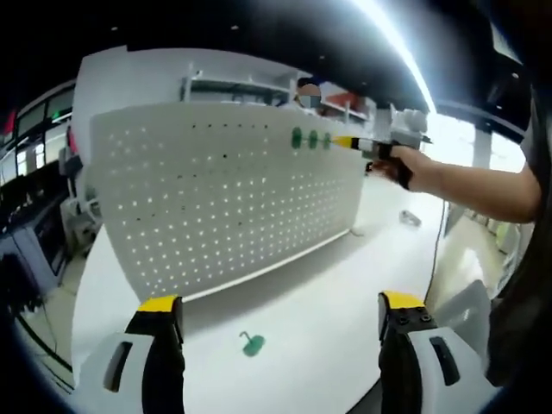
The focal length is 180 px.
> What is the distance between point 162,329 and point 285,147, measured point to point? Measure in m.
0.349
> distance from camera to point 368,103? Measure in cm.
410.8
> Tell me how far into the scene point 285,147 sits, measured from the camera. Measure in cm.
34.8
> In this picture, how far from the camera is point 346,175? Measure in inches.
20.5
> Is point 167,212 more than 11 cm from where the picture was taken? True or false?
true
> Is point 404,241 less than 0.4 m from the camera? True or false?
false
